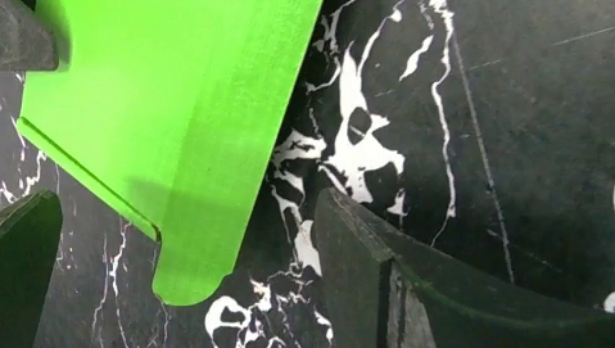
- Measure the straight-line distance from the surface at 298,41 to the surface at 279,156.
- 42 mm
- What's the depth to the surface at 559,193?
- 126 mm
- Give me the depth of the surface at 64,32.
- 168 mm
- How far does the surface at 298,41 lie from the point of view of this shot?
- 132 mm
